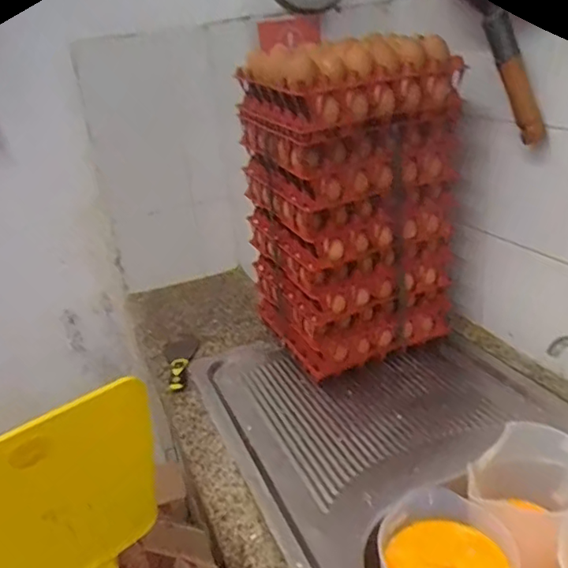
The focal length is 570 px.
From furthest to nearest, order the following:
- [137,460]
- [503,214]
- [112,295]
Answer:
[112,295], [503,214], [137,460]

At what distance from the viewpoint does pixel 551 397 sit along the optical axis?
0.927 meters

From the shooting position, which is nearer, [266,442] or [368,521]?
[368,521]

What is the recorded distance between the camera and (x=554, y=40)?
2.599ft

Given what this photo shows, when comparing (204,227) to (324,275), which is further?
(204,227)

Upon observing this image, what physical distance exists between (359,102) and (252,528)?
0.614 meters

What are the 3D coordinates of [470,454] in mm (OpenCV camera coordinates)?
(263, 240, 807)

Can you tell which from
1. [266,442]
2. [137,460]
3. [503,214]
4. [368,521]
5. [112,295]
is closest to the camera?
[368,521]

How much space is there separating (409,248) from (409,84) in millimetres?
281

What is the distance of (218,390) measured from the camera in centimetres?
105.2

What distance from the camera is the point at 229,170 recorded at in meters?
1.661

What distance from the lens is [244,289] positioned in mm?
1443

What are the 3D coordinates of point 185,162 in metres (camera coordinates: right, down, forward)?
(-0.263, -0.324, 1.533)

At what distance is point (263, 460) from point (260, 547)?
0.172m

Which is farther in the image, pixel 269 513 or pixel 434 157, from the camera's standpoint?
pixel 434 157

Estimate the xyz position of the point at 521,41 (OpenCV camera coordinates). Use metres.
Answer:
(0.340, -0.348, 0.822)

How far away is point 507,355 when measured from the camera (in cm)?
103.7

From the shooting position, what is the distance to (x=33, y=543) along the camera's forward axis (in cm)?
78.4

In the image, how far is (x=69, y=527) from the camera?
0.812 meters

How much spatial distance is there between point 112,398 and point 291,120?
0.493m

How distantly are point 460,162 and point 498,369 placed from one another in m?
0.368

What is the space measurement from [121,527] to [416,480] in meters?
0.449

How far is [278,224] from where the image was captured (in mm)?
1057
